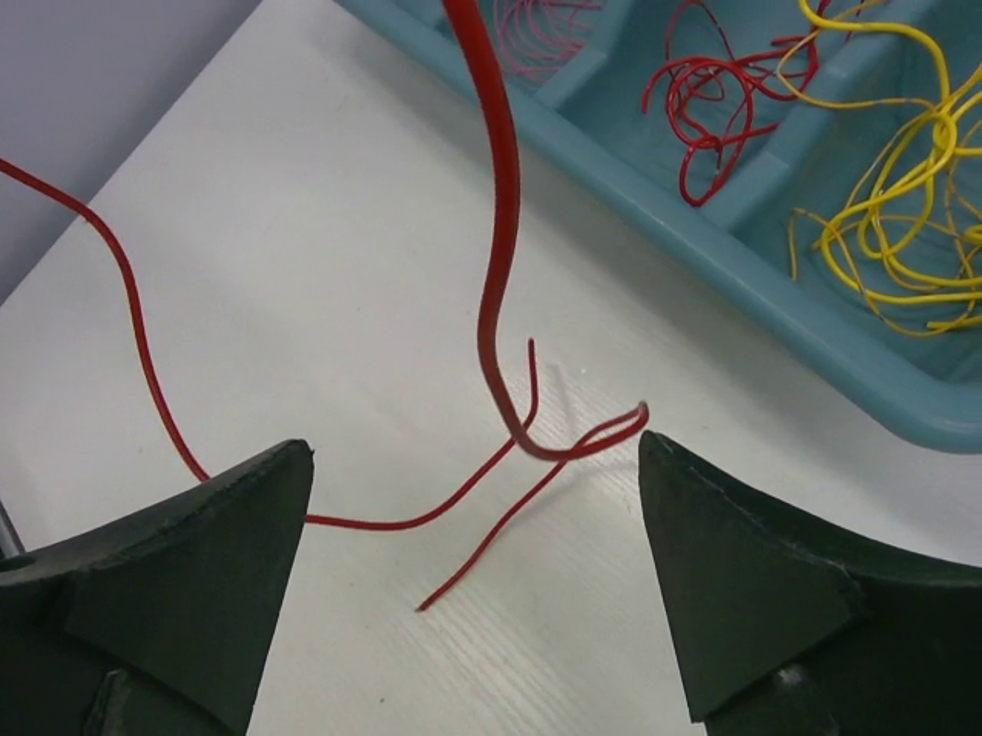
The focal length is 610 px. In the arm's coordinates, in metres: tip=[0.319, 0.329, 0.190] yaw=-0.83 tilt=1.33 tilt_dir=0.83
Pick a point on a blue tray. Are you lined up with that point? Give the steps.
Blue tray: pixel (918, 384)
Going straight down, the gripper lands at: (602, 549)
Error right in the picture ~ 0.119 m
Error up in the picture ~ 0.028 m
Picture right, in the arm's axes = (cos(yaw), sin(yaw)) = (cos(-0.83), sin(-0.83)) = (0.675, -0.738)
Picture up, in the arm's axes = (-sin(yaw), cos(yaw)) = (0.738, 0.675)
Move = error right * picture right + error up * picture up = 0.119 * (0.675, -0.738) + 0.028 * (0.738, 0.675) = (0.101, -0.069) m
New position = tip + move = (0.319, 0.329) + (0.101, -0.069) = (0.420, 0.260) m
Length of the move = sqrt(0.101**2 + (-0.069)**2) = 0.122 m
Lined up (within 0.02 m)? 0.122 >= 0.02, so no
